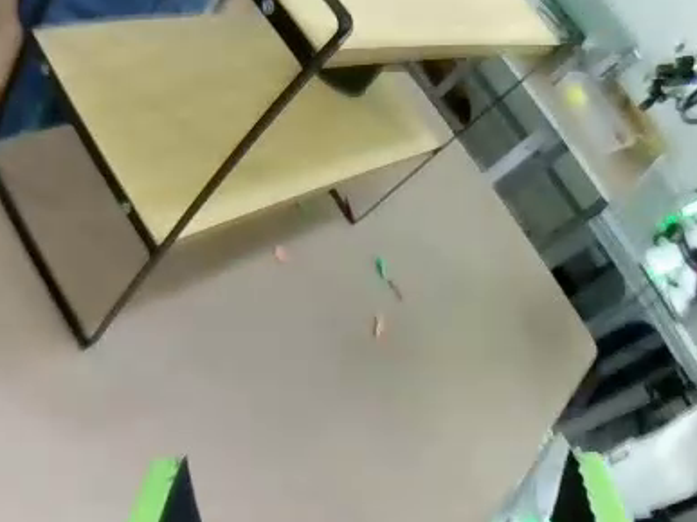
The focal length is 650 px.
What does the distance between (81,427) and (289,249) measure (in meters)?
0.322

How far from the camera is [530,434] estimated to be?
0.837m

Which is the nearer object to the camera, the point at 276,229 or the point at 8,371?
the point at 8,371

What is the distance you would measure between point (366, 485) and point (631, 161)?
5.951 ft

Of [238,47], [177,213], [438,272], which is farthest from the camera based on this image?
[438,272]

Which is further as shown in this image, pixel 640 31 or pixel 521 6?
pixel 640 31

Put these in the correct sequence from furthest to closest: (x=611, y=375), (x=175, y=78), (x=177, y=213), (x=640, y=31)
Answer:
1. (x=640, y=31)
2. (x=611, y=375)
3. (x=175, y=78)
4. (x=177, y=213)

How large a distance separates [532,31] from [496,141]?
291.5cm

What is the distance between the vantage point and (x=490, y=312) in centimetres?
91.4

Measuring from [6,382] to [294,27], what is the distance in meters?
0.348

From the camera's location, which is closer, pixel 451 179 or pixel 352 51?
pixel 352 51

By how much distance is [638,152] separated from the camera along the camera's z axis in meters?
2.177

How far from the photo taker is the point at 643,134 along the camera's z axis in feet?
7.729

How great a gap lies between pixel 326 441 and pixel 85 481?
247 mm

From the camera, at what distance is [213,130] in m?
0.497

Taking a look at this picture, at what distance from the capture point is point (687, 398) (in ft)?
6.383

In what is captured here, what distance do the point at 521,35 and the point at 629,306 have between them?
1.619 meters

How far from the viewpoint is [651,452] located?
0.876 m

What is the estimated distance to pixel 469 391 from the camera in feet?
2.623

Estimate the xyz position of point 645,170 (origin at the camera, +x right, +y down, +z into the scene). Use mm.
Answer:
(1053, -328, 2146)

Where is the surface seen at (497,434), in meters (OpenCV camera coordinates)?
(0.189, 0.218, 0.791)

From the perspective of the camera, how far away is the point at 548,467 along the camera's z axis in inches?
40.29

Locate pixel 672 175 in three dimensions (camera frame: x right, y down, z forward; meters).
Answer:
(1.575, -0.425, 2.902)
